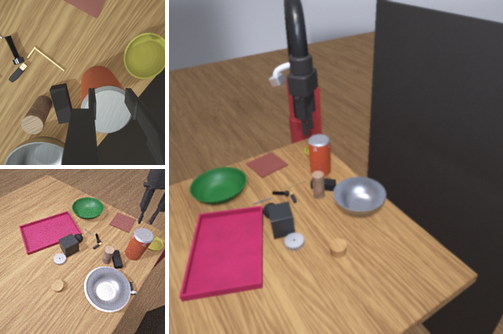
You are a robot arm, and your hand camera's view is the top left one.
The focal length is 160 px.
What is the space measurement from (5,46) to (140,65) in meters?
0.247

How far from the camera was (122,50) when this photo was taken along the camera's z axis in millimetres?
287

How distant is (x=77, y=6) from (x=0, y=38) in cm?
14.2

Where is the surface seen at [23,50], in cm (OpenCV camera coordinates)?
(-10.5, -5.7, 28.7)

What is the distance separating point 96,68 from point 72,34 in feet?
0.243

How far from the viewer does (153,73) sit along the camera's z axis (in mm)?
281

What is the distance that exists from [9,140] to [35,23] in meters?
0.249

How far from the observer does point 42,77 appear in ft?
0.991

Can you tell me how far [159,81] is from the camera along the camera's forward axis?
2.512 ft

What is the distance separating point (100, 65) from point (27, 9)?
157mm

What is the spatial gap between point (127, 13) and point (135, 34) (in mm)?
38

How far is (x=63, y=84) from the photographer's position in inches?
11.85

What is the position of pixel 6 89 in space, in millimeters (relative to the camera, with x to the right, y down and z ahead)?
(-146, 13, 309)

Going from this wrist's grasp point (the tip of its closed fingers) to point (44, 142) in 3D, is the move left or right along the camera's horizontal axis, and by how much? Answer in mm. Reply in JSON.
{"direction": "left", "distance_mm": 97}

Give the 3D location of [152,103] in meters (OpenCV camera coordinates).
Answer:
(0.332, 0.098, 0.720)

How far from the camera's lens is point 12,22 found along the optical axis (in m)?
0.272

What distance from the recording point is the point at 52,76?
0.302 m

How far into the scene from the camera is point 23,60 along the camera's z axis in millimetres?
281

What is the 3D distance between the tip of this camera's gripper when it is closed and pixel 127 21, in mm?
172

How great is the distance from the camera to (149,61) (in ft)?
0.949
